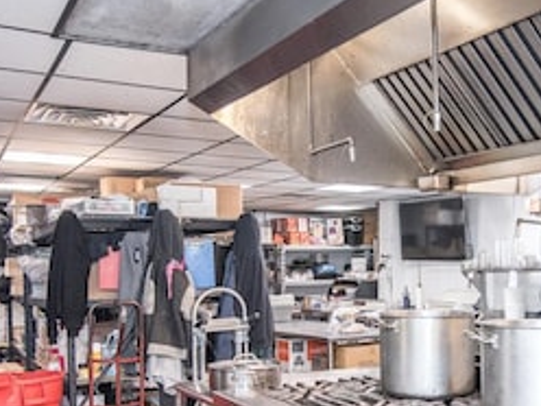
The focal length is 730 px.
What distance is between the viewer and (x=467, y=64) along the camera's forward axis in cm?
262

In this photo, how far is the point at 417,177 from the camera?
3.14 metres

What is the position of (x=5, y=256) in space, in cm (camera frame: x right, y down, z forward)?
(-235, 51, 699)

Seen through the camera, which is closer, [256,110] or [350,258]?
[256,110]

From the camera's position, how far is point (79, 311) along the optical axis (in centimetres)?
464

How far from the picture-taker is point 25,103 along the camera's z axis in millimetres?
4762

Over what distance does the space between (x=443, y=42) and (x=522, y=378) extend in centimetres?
128

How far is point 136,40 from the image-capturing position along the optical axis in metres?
3.36

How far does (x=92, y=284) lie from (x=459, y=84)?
3128mm

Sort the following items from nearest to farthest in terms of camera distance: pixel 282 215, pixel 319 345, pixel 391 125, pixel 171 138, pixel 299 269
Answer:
pixel 391 125 → pixel 171 138 → pixel 319 345 → pixel 299 269 → pixel 282 215

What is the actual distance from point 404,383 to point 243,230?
2.61 meters

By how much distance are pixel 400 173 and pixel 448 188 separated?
0.23 m

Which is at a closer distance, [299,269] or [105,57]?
[105,57]

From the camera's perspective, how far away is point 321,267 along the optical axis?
10.4 m

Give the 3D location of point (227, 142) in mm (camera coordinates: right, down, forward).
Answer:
(-301, -447, 5846)

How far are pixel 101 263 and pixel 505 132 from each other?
124 inches

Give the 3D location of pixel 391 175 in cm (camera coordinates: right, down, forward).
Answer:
(53, -11, 313)

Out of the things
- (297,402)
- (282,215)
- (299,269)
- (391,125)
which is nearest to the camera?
(297,402)

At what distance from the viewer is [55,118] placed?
514 cm

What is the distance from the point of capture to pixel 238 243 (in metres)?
4.91

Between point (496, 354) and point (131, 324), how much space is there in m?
3.50

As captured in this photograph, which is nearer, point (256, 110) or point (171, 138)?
point (256, 110)

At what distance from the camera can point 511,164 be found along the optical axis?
104 inches
